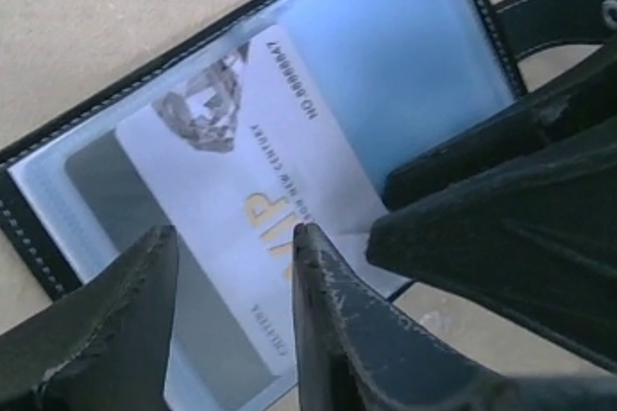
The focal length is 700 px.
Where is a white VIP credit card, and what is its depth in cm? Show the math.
Location: (240, 152)
Opposite edges: (193, 254), (353, 150)
Size in pixels = √((353 - 193)² + (254 - 150)²) = 191 px
Actual size ≈ 5.5 cm
Depth = focal length · actual size / size in pixels = 700 · 5.5 / 191 = 20.2 cm
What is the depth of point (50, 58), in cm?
17.9
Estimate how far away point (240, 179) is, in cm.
19.1
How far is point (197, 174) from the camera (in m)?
0.186
